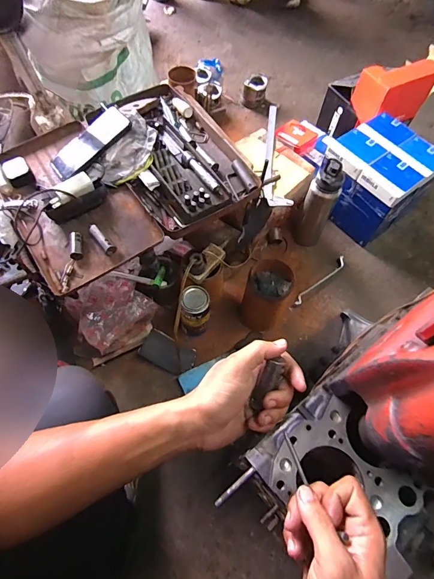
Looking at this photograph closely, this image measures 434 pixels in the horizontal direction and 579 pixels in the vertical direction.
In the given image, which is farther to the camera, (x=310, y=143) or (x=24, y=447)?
(x=310, y=143)

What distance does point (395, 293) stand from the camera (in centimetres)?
97.1

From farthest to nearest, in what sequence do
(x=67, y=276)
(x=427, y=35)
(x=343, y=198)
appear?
(x=427, y=35) > (x=343, y=198) > (x=67, y=276)

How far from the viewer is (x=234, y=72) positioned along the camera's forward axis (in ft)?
4.628

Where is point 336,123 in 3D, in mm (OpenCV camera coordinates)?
(401, -555, 1160)

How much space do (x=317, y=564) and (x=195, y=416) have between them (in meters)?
0.146

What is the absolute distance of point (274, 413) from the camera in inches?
13.35

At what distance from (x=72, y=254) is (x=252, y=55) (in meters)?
1.344

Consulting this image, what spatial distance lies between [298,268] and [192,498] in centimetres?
63.9

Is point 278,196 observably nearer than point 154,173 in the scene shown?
No

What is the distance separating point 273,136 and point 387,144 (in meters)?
0.311

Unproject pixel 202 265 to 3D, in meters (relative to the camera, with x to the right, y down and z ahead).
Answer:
(-0.033, -0.054, 0.771)

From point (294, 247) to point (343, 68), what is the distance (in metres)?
0.984

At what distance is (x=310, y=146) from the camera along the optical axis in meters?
1.078

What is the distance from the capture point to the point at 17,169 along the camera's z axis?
64.5cm

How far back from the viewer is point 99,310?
2.539 feet

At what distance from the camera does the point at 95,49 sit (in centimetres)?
80.9

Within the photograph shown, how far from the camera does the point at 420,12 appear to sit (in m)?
1.697

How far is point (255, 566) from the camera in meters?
0.682

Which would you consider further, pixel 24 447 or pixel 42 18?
pixel 42 18

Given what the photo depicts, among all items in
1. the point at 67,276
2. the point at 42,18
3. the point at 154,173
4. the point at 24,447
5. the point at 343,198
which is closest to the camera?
the point at 24,447

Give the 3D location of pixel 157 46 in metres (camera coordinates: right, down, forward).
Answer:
(-0.258, -1.053, 1.499)

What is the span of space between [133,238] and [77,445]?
0.371 metres
